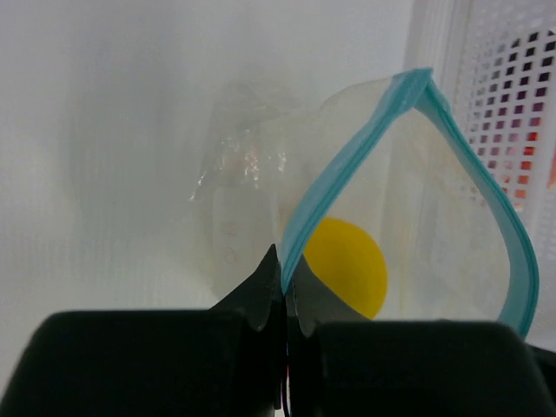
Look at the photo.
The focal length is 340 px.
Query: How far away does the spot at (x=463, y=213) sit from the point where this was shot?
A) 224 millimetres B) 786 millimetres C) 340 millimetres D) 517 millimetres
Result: C
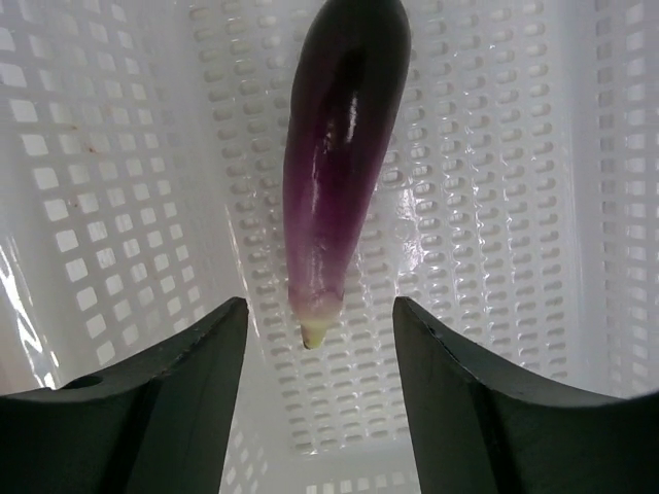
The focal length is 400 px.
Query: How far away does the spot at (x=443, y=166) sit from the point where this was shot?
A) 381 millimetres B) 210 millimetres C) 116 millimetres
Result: B
